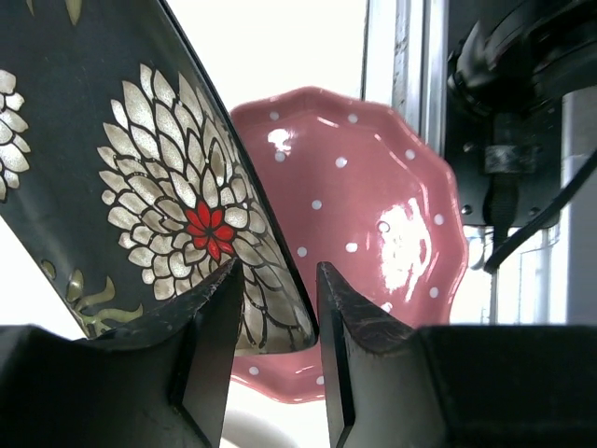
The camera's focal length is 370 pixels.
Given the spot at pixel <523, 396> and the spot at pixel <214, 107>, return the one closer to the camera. The spot at pixel <523, 396>.
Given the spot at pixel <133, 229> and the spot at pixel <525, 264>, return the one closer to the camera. The spot at pixel <133, 229>.
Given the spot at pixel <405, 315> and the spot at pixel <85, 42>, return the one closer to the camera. The spot at pixel <85, 42>.
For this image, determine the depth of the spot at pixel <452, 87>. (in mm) Approximately 235 millimetres.
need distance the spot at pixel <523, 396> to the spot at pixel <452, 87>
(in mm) Approximately 245 millimetres.
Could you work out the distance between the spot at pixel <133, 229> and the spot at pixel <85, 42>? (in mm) Approximately 86 millimetres.
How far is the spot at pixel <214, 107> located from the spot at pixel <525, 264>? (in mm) Approximately 213 millimetres.
